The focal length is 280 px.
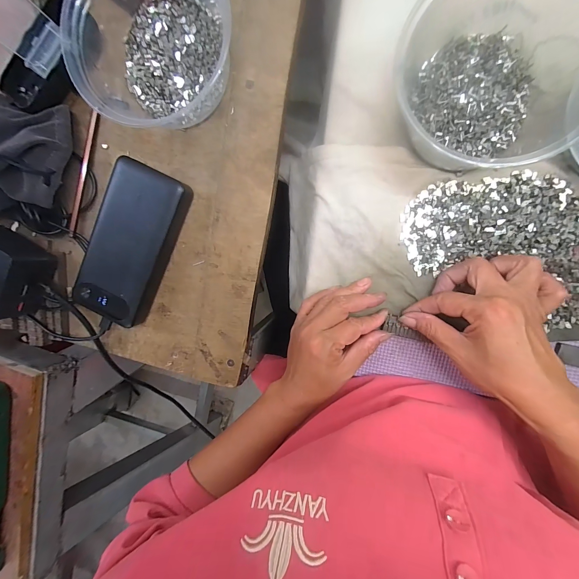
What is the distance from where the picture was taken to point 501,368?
20.6 centimetres

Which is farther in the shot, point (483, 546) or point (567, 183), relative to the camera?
point (567, 183)

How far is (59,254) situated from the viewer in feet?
1.013

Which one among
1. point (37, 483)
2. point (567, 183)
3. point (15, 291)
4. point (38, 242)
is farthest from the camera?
point (37, 483)

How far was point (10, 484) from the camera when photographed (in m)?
0.412

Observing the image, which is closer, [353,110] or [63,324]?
[353,110]

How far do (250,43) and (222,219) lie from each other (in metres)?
0.156

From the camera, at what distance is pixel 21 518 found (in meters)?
0.428

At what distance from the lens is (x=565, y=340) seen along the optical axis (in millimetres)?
266

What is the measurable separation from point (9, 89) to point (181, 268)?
235 millimetres

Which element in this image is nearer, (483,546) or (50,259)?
(483,546)

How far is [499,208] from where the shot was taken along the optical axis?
25.3 cm

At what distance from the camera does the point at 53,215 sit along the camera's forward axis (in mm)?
293

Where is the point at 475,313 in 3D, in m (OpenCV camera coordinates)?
(0.145, 0.018, 0.220)

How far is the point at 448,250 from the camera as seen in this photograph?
0.876ft

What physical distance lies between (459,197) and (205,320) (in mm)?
274

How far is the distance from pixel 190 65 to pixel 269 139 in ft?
0.308

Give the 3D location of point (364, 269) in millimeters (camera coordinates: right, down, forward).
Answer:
(76, -20, 287)

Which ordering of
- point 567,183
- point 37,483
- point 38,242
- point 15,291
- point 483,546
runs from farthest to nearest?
1. point 37,483
2. point 38,242
3. point 15,291
4. point 567,183
5. point 483,546

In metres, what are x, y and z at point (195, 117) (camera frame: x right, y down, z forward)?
(-0.088, -0.161, 0.265)

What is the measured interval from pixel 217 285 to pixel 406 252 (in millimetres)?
192

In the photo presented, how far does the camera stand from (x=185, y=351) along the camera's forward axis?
0.306 meters

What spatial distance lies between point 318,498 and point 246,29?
0.365 metres
